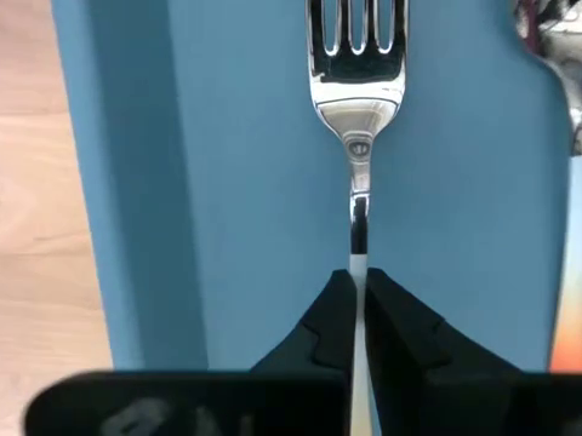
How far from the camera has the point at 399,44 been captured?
9.4 centimetres

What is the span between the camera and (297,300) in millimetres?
130

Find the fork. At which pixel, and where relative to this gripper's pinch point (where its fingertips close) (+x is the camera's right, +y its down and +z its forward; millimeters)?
[358,73], offset (-3, -54, -12)

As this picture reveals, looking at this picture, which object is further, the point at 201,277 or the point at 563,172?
the point at 201,277

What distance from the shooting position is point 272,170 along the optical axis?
122 mm

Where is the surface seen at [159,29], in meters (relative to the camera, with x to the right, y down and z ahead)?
(-0.038, -0.055, 0.118)

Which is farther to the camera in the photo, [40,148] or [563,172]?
[40,148]

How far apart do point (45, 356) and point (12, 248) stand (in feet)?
0.142

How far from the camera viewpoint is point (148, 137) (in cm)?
11.9

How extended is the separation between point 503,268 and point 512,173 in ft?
0.096

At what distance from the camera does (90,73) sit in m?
0.106

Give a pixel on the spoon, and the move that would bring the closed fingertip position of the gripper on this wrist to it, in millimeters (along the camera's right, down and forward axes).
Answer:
(571,85), offset (56, -54, -9)

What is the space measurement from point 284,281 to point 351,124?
57 mm

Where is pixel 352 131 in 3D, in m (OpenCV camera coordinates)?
(0.016, -0.022, 0.099)

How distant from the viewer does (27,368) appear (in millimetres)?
160

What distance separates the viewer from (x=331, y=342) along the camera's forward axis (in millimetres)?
63

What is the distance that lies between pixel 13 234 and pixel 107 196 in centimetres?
6.1

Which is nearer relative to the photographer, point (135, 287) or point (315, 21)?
point (315, 21)

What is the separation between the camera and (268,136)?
11.9 cm
